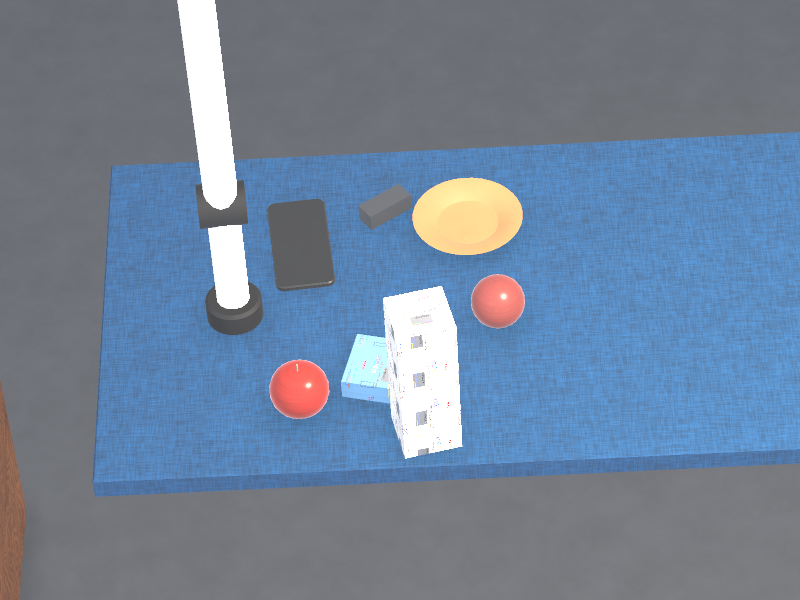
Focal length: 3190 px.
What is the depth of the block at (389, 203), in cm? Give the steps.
Actual size ≈ 7.0 cm
Edge pixels: (361, 219), (408, 193)
Size in pixels = √((408 - 361)² + (219 - 193)²) = 54 px
Distance from the camera = focal length × actual size / size in pixels = 3190 × 7.0 / 54 = 413.5 cm
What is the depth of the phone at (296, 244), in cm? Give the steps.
Actual size ≈ 7.2 cm
Edge pixels: (272, 248), (329, 241)
Size in pixels = √((329 - 272)² + (248 - 241)²) = 57 px
Distance from the camera = focal length × actual size / size in pixels = 3190 × 7.2 / 57 = 402.9 cm
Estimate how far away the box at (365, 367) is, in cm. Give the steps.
Actual size ≈ 4.9 cm
Edge pixels: (347, 365), (387, 370)
Size in pixels = √((387 - 347)² + (370 - 365)²) = 40 px
Distance from the camera = focal length × actual size / size in pixels = 3190 × 4.9 / 40 = 390.8 cm
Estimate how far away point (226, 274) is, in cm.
389.6
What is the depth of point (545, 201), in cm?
409.6
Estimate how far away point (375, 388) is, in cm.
385.0
